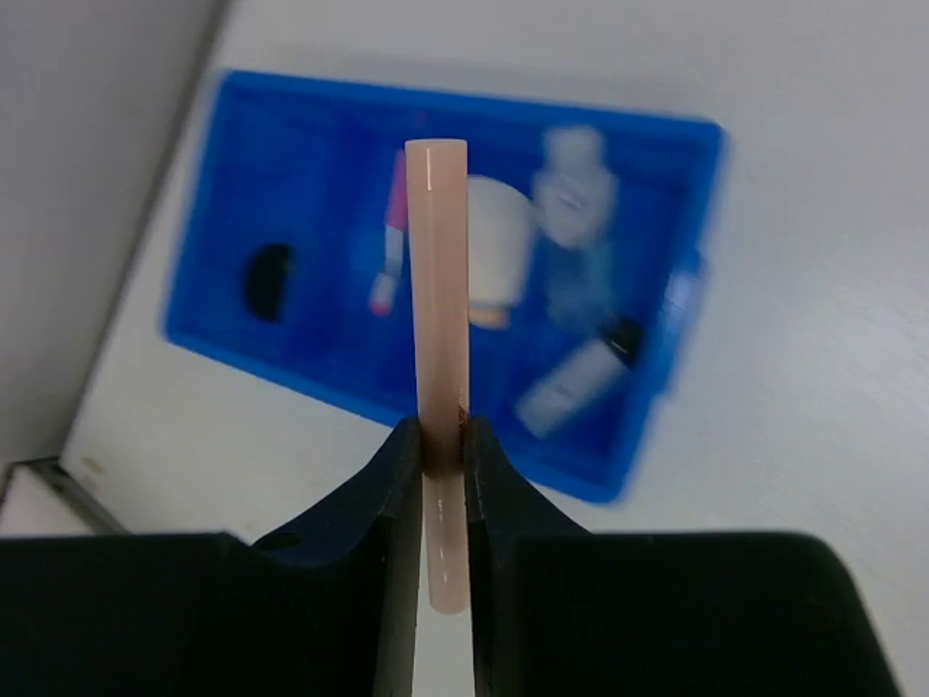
> The beige stick or the blue tray: which one is farther away from the camera?
A) the blue tray B) the beige stick
A) the blue tray
> I'm about to grab the beige stick. How wide is it in inches?
0.5 inches
> Compute the norm of the vector from the beige stick at pixel (437, 163) to the blue tray at pixel (298, 159).
A) 15.7 inches B) 33.8 inches
A) 15.7 inches
